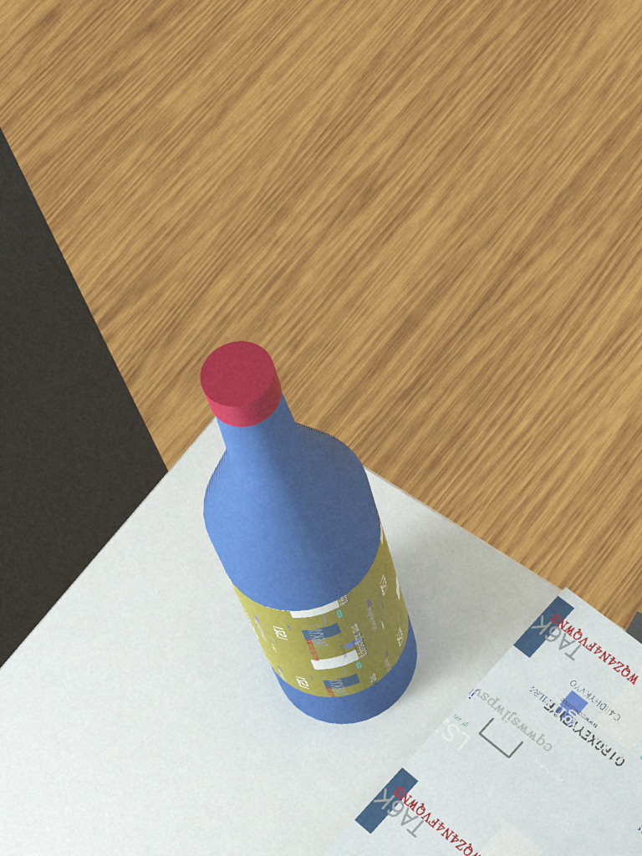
Input: the depth at the surface at (76, 660)? No need to be exact.
Output: roughly 107 cm
Input: the depth at the surface at (542, 171)? No need to be exact.
Output: roughly 219 cm
Input: the depth at the bottle @ (303, 547)? No need to be exact.
Output: roughly 85 cm
Input: the depth at the surface at (542, 99)? No need to be exact.
Output: roughly 224 cm
Input: the depth at the surface at (16, 766)? No need to be exact.
Output: roughly 104 cm
